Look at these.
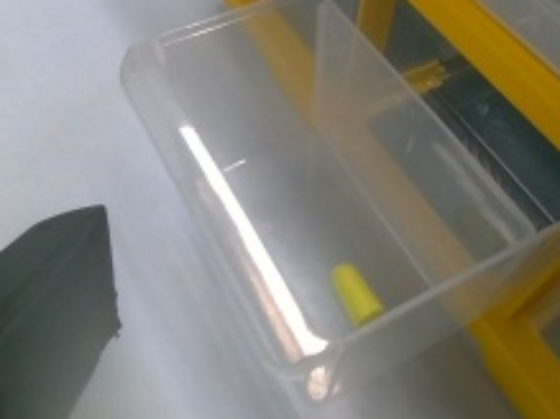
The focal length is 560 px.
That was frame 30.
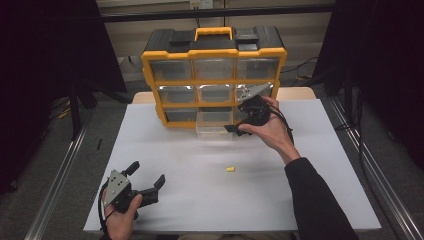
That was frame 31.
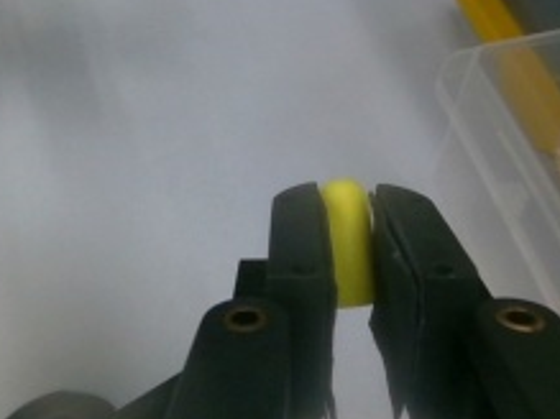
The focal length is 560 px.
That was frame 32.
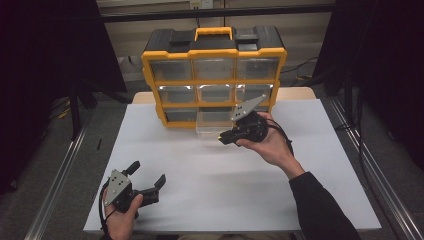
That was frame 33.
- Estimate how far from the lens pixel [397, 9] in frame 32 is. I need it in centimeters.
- 35.2 cm
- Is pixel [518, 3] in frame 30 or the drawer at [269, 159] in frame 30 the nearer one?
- pixel [518, 3] in frame 30
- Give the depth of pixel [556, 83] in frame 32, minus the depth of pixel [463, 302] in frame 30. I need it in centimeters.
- 5.0 cm
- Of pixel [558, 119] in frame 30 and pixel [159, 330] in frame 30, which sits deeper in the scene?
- pixel [159, 330] in frame 30
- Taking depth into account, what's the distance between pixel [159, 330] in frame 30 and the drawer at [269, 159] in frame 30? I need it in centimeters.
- 10.0 cm
